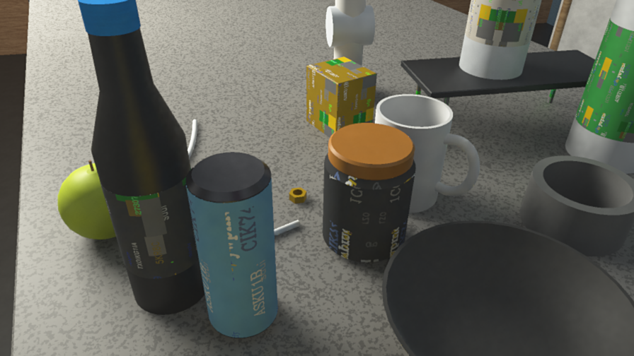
Question: For this image, determine the depth of the nut at column 297, row 195. (Unit: centimetres) Number only.
Answer: 49.0

Question: What distance separates the bottle at column 141, row 163 from the camera (centimetres)? Number only.
Answer: 29.7

Question: Determine whether the spot at pixel column 422, row 235 or the can at column 235, row 241 is closer to the camera.
Answer: can at column 235, row 241

